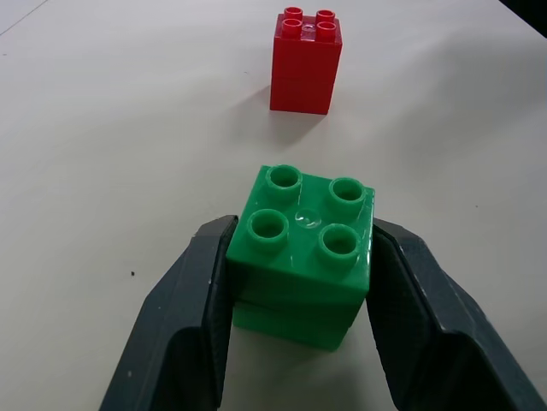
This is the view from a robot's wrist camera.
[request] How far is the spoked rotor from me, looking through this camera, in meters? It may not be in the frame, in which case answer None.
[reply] None
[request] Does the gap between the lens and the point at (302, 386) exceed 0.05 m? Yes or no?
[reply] Yes.
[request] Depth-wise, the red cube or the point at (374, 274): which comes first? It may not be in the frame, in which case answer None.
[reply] The point at (374, 274).
